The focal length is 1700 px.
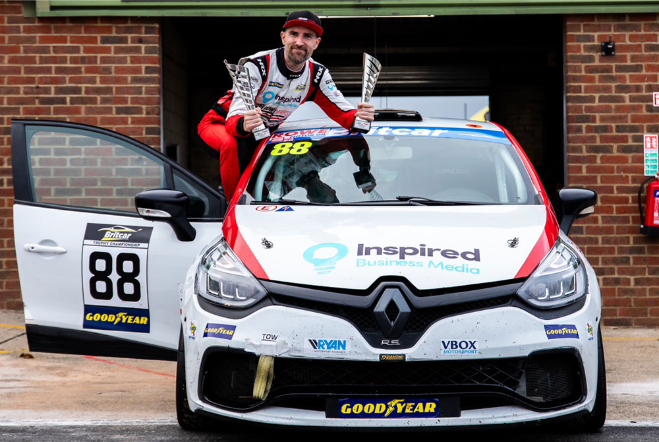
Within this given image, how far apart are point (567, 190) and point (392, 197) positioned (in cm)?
94

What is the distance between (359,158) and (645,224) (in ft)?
22.9

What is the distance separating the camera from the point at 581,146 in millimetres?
15844

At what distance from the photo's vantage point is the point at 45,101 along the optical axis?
52.4ft

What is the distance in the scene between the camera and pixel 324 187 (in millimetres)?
8766

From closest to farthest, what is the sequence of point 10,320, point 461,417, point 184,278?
1. point 461,417
2. point 184,278
3. point 10,320

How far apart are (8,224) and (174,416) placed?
24.3ft

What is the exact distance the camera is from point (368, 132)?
9.64 meters

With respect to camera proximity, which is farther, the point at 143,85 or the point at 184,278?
the point at 143,85

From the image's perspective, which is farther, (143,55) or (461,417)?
(143,55)

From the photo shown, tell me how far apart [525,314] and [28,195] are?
13.5 feet

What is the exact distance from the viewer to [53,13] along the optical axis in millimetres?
15781

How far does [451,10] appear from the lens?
52.0 ft

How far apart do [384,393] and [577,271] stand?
1.12 meters

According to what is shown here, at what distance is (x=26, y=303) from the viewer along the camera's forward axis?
9.69m

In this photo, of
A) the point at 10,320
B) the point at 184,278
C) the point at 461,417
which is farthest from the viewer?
the point at 10,320

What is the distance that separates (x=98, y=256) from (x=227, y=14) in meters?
6.62

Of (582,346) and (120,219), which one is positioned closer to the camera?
(582,346)

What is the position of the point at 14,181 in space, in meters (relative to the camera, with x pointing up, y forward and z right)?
(0.23, 9.81, -1.82)

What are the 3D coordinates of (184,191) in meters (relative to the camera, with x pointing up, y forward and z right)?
(0.17, 9.98, -0.85)

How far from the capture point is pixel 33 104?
16.0 m

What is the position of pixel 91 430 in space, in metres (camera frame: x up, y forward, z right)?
(-1.03, 8.34, -1.17)

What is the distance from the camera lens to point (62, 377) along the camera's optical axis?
1177 centimetres
